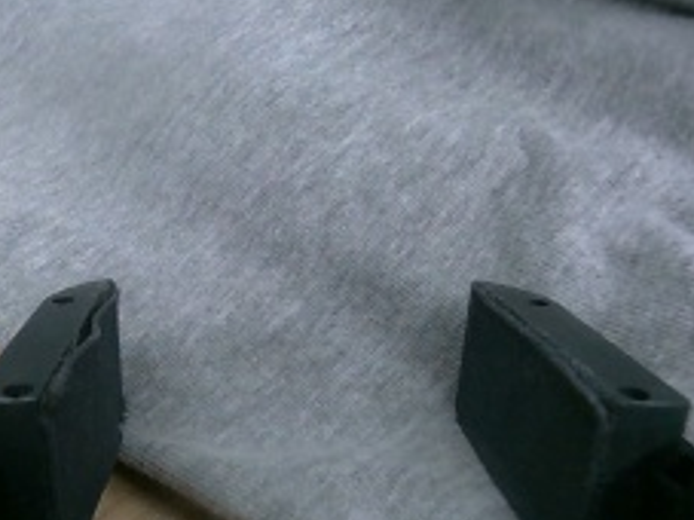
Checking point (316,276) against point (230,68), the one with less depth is point (316,276).
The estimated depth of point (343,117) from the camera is 12.0 cm.
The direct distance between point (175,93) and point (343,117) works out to 3.1 cm.
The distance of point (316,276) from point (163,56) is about 5.7 cm.
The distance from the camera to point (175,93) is 12.1 cm.
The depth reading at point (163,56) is 12.6 cm.
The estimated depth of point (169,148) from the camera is 11.4 cm.
